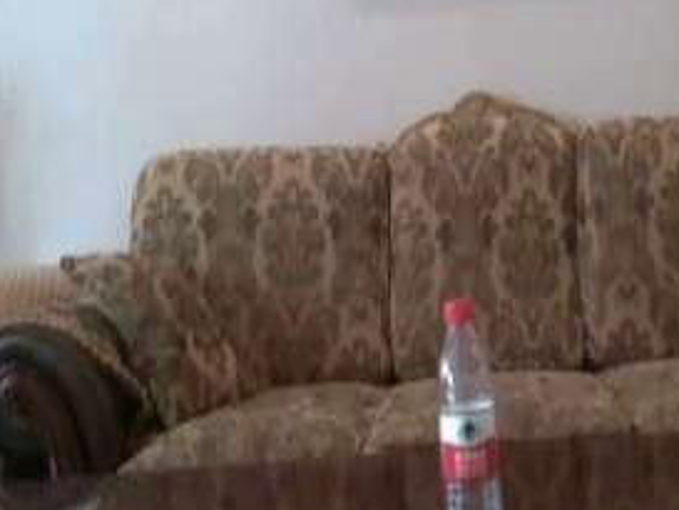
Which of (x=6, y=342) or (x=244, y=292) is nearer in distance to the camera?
(x=6, y=342)

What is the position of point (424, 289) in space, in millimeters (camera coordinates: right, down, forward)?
(239, 75, 2263)

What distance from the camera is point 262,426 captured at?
70.66 inches

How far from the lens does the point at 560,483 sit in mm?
1048

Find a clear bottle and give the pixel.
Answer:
(468, 426)

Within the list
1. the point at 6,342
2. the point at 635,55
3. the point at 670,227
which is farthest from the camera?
the point at 635,55

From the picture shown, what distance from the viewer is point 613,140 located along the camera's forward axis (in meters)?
2.237

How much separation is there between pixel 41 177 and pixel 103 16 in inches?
17.55

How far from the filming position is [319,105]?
2.662m

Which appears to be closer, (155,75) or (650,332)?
(650,332)

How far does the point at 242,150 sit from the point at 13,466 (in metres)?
0.927

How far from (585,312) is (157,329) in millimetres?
1120

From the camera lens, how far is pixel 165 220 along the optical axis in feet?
7.919

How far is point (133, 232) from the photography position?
7.976 feet

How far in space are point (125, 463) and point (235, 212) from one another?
0.731 m

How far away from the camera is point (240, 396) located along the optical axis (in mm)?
2110

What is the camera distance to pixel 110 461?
1837mm

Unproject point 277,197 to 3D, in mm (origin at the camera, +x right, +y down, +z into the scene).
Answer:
(-171, -118, 2372)
